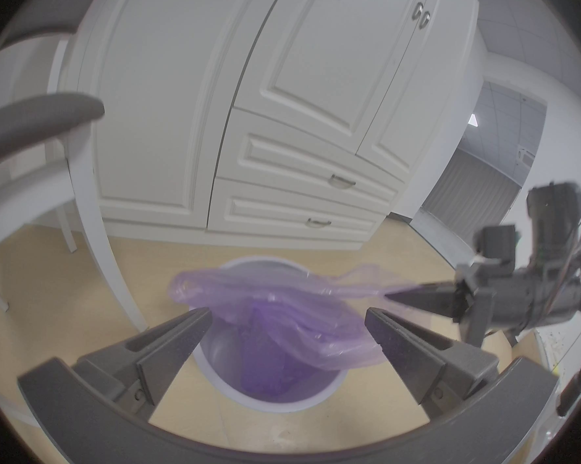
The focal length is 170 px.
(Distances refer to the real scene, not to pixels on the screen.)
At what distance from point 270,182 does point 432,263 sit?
5.553ft

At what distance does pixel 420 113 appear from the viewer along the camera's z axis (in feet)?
1.515

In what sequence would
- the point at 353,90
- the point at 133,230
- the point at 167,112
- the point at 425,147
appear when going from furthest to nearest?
the point at 425,147
the point at 133,230
the point at 353,90
the point at 167,112

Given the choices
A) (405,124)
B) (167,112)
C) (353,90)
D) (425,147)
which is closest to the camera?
(167,112)

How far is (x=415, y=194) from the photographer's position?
1690 millimetres

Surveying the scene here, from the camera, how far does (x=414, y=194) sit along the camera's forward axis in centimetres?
168.6

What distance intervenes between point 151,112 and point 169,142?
0.083m

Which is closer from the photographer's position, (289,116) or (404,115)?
(289,116)

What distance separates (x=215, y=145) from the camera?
36.0cm

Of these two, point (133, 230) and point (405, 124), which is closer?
point (133, 230)

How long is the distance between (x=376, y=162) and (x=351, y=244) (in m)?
0.443

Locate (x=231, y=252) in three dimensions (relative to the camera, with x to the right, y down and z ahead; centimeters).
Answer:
(-21.1, 7.4, 58.3)

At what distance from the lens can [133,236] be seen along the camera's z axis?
0.429 metres

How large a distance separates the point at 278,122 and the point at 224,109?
5.21 inches

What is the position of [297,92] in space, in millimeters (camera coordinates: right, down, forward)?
(17, -336, 336)

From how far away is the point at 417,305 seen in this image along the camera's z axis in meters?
0.128

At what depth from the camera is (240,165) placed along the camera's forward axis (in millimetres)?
415

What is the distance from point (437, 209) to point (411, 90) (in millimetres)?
5960

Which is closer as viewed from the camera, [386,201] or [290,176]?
[290,176]

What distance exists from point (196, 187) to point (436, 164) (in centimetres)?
230.5

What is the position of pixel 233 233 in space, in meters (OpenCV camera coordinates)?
(-0.195, 0.006, 0.568)

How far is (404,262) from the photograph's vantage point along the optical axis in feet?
3.521

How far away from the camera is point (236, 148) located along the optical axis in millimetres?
381
